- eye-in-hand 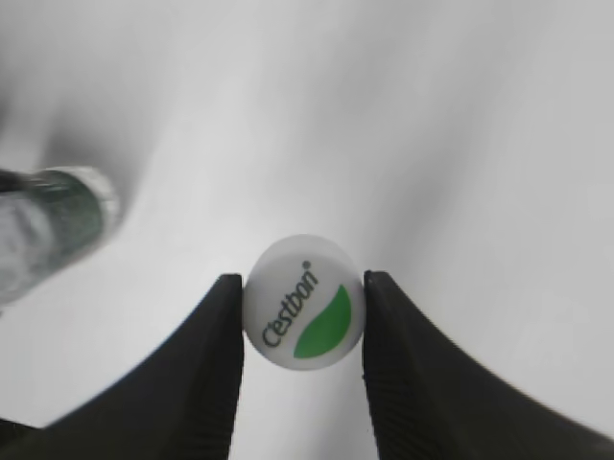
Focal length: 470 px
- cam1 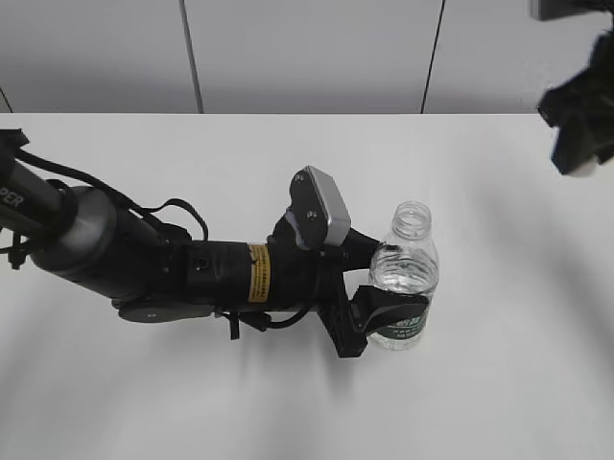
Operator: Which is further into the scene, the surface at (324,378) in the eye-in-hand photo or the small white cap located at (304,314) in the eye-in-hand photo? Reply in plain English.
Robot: Comparing the surface at (324,378) in the eye-in-hand photo with the small white cap located at (304,314) in the eye-in-hand photo, the object at greater depth is the surface at (324,378) in the eye-in-hand photo.
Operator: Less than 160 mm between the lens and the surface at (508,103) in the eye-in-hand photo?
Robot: no
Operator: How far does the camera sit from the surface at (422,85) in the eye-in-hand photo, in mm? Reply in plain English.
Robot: From the lens, the surface at (422,85) in the eye-in-hand photo is about 281 mm away.
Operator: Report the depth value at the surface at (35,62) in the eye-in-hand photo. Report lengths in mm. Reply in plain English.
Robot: The surface at (35,62) in the eye-in-hand photo lies at roughly 275 mm from the camera.
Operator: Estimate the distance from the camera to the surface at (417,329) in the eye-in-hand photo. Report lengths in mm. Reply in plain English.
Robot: The estimated depth of the surface at (417,329) in the eye-in-hand photo from the camera is 89 mm.
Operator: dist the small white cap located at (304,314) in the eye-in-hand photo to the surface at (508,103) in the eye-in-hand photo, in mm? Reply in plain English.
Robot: The vector from the small white cap located at (304,314) in the eye-in-hand photo to the surface at (508,103) in the eye-in-hand photo has a length of 226 mm.
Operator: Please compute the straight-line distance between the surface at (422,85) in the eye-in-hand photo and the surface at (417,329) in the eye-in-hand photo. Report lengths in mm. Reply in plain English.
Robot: The estimated distance from the surface at (417,329) in the eye-in-hand photo to the surface at (422,85) in the eye-in-hand photo is 221 mm.
